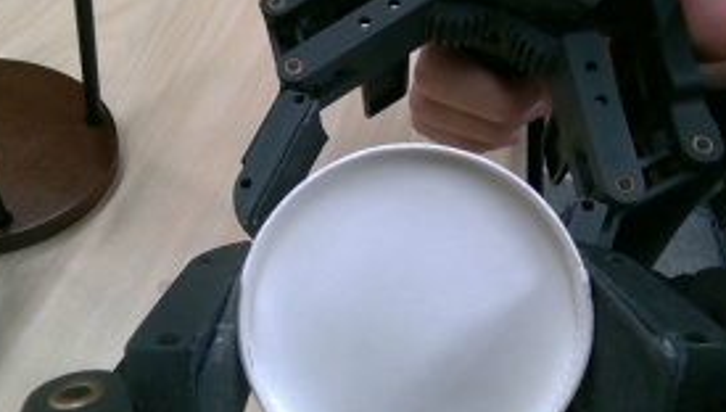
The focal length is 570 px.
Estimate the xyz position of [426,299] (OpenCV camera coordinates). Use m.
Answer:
(0.009, 0.014, 0.085)

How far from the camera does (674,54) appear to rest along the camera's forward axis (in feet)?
0.48

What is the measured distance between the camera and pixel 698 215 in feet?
4.72

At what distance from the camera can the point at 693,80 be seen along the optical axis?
143 millimetres

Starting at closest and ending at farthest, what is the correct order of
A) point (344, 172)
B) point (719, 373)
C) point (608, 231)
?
point (719, 373), point (344, 172), point (608, 231)

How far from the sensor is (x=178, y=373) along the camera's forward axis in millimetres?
66

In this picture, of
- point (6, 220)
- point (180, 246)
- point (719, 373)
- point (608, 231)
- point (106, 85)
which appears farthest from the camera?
point (106, 85)

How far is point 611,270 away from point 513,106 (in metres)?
0.12

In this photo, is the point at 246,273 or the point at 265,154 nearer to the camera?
the point at 246,273

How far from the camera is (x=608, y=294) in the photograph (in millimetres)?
82

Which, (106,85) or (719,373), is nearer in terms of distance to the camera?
(719,373)

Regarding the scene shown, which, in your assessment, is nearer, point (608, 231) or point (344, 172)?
point (344, 172)

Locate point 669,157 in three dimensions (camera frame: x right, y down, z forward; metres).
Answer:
(0.076, -0.012, 0.144)

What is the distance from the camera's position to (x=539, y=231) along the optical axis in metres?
0.09

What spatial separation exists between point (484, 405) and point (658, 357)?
25 millimetres

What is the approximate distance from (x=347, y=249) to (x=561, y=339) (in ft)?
0.11

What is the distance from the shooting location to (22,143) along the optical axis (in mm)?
237

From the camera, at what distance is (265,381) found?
0.08 m

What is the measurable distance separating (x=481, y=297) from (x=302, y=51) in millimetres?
95

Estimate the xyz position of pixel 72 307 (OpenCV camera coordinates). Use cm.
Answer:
(-10.7, 3.8, 20.6)

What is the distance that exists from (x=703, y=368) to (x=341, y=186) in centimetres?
5.3

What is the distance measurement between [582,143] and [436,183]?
7.4 centimetres

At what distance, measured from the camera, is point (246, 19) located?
35.5 cm
